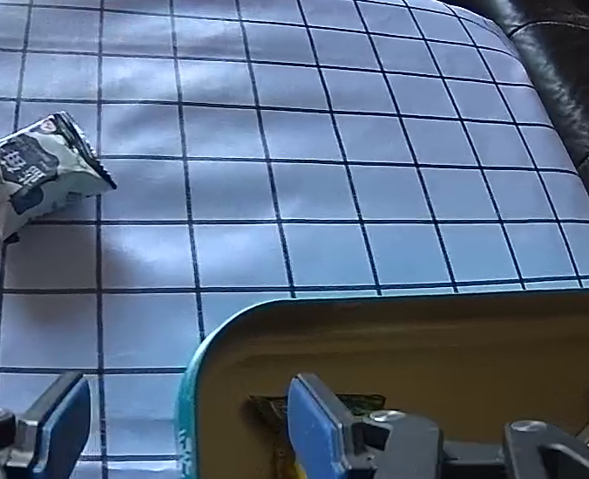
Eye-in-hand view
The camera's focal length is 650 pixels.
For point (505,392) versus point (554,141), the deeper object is point (554,141).
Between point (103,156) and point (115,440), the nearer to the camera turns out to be point (115,440).
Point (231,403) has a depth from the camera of twenty-three centimetres.
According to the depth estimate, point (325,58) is thirty-six centimetres from the camera.
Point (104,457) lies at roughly twenty-one centimetres from the camera.
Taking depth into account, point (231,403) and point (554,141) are twenty-six centimetres apart.
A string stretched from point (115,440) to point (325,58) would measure twenty-four centimetres.
